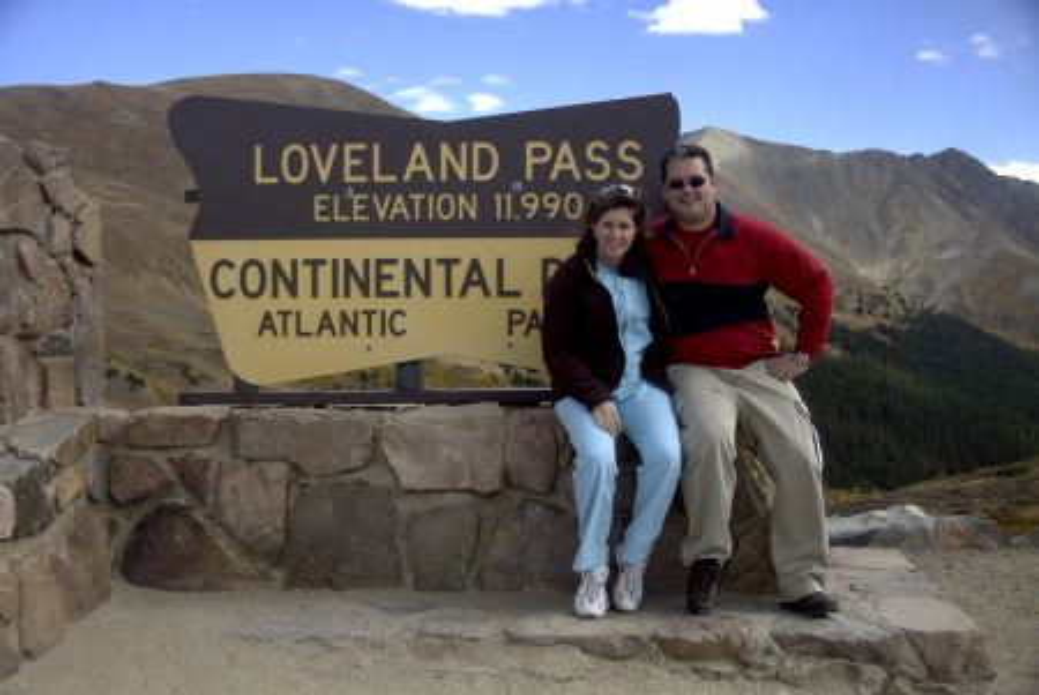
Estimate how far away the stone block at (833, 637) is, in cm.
291.4
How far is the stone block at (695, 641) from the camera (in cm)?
292.8
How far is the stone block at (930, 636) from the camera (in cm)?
288.9
